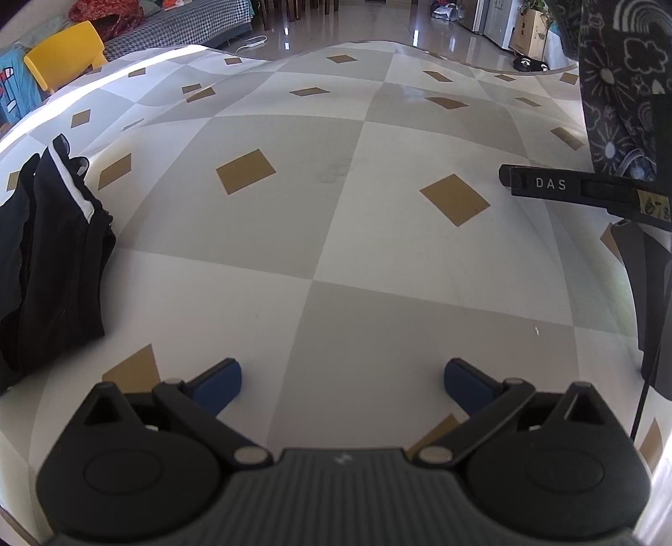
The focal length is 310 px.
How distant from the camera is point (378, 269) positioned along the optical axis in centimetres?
18.8

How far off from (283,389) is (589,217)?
0.964ft

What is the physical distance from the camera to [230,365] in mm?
130

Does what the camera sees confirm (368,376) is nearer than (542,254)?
Yes

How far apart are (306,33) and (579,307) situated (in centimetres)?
226.8

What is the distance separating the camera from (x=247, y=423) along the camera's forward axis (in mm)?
139

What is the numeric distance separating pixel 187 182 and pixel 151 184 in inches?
1.68

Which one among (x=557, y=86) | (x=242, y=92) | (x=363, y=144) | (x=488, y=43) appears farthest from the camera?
(x=488, y=43)

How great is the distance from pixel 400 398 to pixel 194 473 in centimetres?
11.5

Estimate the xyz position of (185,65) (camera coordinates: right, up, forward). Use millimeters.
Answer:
(-385, 547, 547)

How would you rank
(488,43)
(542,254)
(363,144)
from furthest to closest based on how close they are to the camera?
(488,43) > (363,144) > (542,254)

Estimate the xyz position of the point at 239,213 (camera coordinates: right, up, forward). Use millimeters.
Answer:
(-75, 55, 214)

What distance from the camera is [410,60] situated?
47.1 centimetres

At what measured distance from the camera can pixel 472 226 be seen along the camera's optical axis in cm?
20.8

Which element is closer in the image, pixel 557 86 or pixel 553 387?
pixel 553 387

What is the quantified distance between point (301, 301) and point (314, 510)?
0.450 ft

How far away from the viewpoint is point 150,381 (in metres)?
0.148

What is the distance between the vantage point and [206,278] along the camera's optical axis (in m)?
0.185

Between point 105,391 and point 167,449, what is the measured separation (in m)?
0.038

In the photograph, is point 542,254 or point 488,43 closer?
point 542,254

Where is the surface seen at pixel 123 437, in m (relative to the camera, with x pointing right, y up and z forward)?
(-0.053, -0.035, 0.055)

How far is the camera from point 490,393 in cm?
9.9

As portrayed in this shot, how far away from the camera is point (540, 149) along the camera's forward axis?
27.4cm
